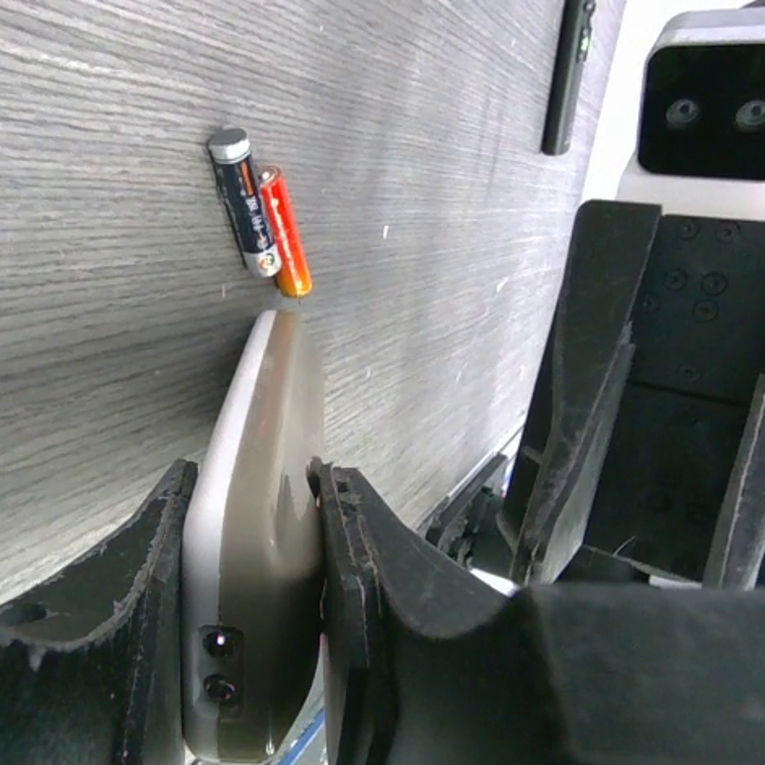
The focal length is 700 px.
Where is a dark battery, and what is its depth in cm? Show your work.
Pixel: (231, 146)
Edge pixels: (224, 130), (263, 276)
Span in the image = √((263 − 224)² + (276 − 130)²) = 151 px
Real span ≈ 4.1 cm
Distance from the camera = focal length × real span / span in the image = 700 × 4.1 / 151 = 19.0 cm
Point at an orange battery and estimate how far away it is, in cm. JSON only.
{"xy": [293, 276], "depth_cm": 21.4}
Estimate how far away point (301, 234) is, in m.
0.230
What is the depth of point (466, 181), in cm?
37.0
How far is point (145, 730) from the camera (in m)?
0.067
